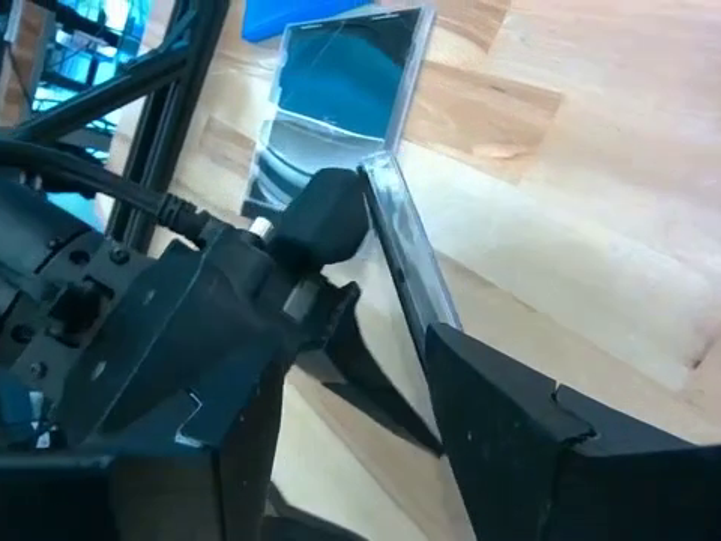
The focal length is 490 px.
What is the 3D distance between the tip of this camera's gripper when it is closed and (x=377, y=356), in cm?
16.1

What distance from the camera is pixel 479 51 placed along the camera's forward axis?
0.239 metres

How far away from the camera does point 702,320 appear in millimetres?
176

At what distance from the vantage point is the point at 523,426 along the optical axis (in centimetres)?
6.8

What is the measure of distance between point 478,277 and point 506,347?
34 millimetres

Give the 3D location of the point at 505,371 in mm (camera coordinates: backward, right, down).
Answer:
(-82, 23, 16)

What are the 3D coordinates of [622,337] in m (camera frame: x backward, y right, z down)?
(-0.192, 0.098, 0.025)

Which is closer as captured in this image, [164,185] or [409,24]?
[409,24]

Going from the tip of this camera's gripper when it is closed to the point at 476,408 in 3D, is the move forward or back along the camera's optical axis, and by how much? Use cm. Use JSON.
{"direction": "back", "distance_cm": 2.8}

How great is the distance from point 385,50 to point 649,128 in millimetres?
148

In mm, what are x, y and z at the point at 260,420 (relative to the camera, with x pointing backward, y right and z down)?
(-82, -17, 25)

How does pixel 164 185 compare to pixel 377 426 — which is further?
pixel 164 185

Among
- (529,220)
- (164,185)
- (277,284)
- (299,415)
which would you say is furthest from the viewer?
(164,185)

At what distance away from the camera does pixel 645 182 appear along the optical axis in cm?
19.0

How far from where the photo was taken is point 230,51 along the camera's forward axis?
1.282 feet

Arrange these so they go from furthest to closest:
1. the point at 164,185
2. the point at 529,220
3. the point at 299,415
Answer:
the point at 164,185
the point at 299,415
the point at 529,220

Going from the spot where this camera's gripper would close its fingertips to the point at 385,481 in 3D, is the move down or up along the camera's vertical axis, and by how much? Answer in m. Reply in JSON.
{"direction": "down", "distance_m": 0.092}

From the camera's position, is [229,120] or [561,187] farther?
[229,120]

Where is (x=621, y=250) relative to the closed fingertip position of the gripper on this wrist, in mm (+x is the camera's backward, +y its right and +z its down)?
(-84, 98, -26)

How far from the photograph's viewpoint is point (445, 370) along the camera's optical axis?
93 mm

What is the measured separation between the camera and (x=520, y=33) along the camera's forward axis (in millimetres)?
227

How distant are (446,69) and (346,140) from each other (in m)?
0.072

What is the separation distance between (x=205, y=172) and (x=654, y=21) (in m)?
0.322

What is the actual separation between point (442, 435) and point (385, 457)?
0.176 m

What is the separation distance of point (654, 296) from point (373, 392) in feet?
0.355

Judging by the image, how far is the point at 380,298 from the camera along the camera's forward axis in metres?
0.270

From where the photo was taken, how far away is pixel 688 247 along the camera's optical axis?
0.591 ft
